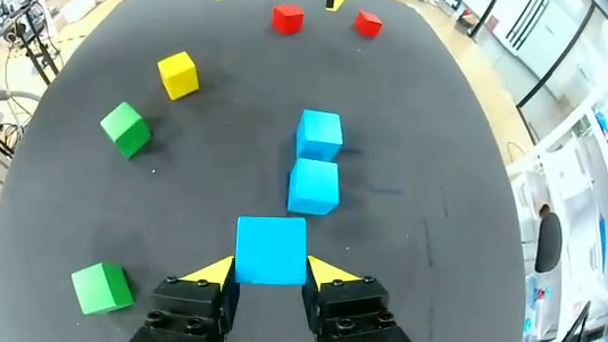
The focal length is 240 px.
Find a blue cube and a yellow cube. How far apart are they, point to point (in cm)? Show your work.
Blue cube: at (269, 257), depth: about 9.7 cm
Yellow cube: at (176, 69), depth: about 18.9 cm
Offset across the image: about 15.6 cm
Depth offset = 18.9 - 9.7 = 9.2 cm
Total distance = sqrt(offset across the image^2 + depth offset^2) = sqrt(15.6^2 + 9.2^2) = 18.1 cm
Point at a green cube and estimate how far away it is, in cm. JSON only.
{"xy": [101, 283], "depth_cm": 10.7}
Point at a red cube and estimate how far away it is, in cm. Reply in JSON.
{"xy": [288, 16], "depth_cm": 25.4}
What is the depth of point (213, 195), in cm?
17.5
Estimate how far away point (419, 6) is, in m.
2.637
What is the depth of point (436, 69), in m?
0.312
